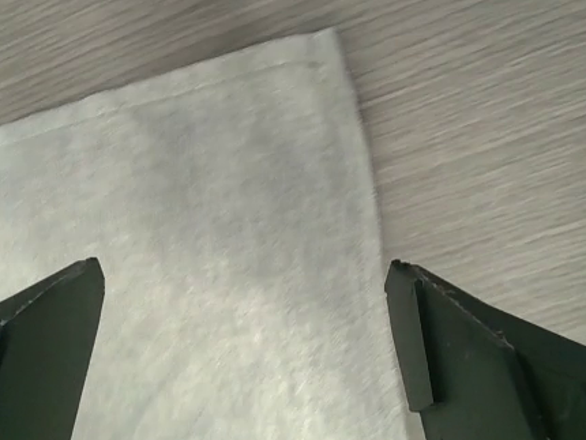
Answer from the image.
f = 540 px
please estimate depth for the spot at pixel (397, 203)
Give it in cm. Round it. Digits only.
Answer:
22
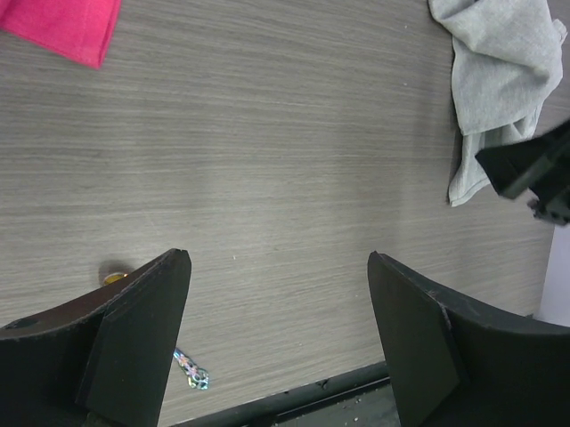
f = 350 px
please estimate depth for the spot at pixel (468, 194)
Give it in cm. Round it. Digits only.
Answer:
51
